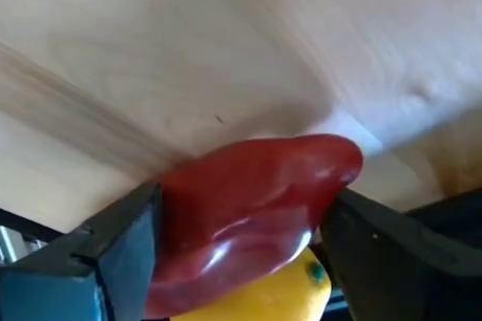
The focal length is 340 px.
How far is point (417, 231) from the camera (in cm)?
6.8
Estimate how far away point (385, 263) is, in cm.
7.4
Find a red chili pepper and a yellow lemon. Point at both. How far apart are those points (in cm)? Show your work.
Red chili pepper: pixel (250, 195), depth ≈ 9.1 cm
Yellow lemon: pixel (283, 299), depth ≈ 10.9 cm
Gap across the image ≈ 3.9 cm
Depth gap = 10.9 - 9.1 = 1.8 cm
Distance = sqrt(gap across the image^2 + depth gap^2) = sqrt(3.9^2 + 1.8^2) = 4.3 cm
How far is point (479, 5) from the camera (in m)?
0.066
